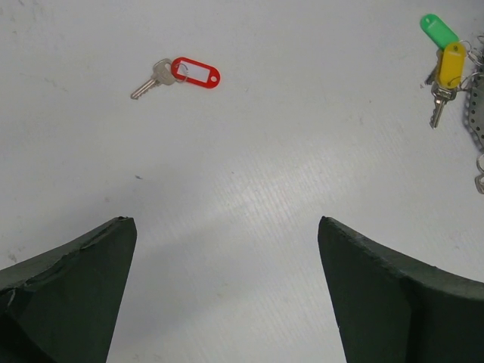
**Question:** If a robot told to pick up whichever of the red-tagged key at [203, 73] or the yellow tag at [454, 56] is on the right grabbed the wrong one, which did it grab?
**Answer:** the red-tagged key

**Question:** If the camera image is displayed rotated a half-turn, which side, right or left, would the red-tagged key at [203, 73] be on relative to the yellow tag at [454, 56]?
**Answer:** right

